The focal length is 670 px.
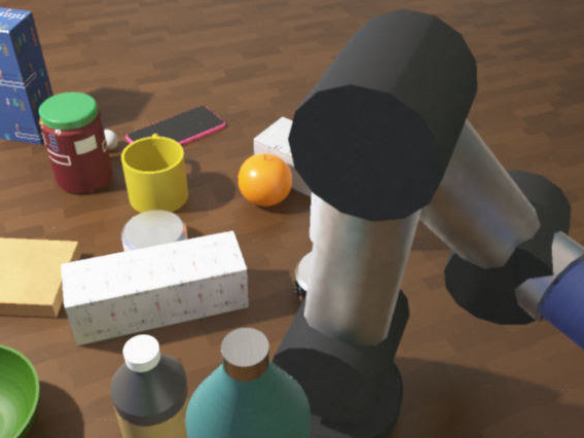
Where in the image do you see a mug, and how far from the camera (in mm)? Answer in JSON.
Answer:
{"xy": [158, 184], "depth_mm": 939}

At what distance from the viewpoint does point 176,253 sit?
820 mm

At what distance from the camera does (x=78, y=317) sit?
0.772 m

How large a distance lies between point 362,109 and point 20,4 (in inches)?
50.58

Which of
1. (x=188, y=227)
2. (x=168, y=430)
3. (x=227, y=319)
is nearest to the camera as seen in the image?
(x=168, y=430)

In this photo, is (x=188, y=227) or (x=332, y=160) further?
(x=188, y=227)

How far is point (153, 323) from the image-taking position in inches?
32.15

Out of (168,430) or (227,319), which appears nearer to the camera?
(168,430)

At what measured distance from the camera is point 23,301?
32.32 inches

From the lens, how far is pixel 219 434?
44.1 cm

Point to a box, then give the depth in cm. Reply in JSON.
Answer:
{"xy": [154, 287], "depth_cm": 77.9}

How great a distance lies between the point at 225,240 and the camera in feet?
2.750

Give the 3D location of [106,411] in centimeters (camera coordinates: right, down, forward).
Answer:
(-20.2, 21.0, 73.9)

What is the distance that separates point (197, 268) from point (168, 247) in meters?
0.054

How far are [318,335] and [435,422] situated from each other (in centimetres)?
21.1

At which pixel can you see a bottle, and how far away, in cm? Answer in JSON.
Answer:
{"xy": [151, 404], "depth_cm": 60.1}

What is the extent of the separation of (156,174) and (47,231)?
175mm

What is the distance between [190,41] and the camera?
1.364 metres

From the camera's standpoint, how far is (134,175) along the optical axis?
0.933 m

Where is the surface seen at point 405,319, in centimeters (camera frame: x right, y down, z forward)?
(11.8, 10.4, 69.0)
